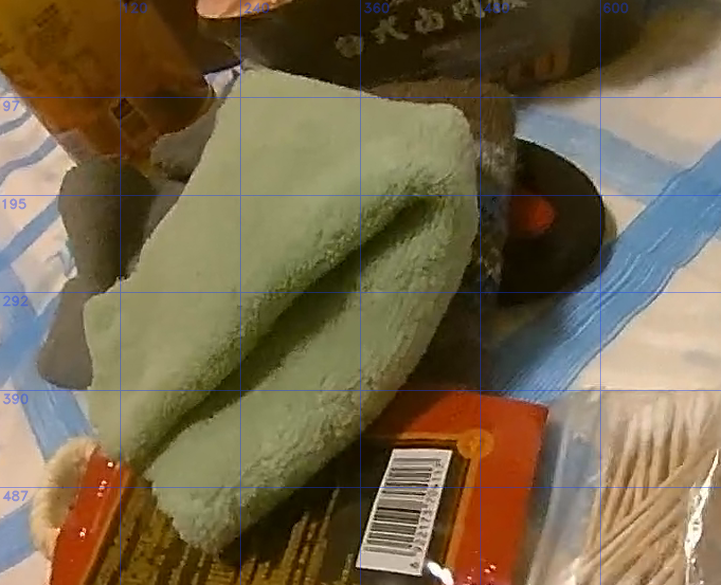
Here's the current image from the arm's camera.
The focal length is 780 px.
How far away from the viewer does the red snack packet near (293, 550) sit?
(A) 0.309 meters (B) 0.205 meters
(B) 0.205 meters

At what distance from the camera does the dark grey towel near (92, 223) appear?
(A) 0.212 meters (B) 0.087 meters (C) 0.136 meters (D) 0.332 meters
(D) 0.332 meters

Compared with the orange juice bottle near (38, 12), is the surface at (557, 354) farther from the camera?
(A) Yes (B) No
(B) No

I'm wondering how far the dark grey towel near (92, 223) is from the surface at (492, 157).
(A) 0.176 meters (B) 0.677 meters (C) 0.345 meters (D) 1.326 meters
(A) 0.176 meters

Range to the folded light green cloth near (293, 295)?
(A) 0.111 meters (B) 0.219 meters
(B) 0.219 meters

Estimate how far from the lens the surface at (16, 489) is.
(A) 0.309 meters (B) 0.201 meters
(A) 0.309 meters

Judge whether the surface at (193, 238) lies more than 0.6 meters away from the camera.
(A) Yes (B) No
(B) No

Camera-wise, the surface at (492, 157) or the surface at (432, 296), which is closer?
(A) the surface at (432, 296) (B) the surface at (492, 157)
(A) the surface at (432, 296)

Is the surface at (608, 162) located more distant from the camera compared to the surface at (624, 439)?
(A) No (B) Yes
(B) Yes

